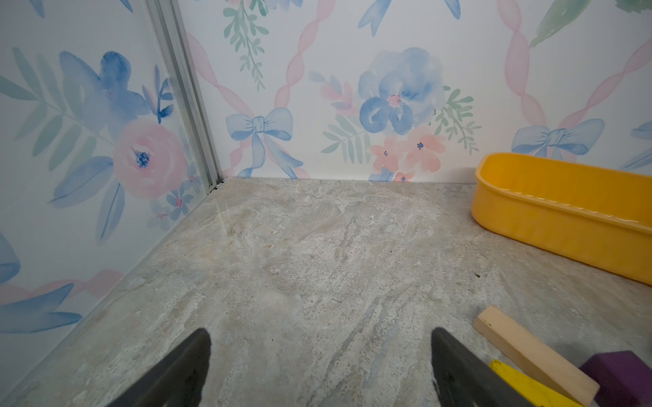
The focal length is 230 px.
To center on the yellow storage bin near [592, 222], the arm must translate right.
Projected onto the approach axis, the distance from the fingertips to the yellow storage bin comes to one hundred forty-eight millimetres.
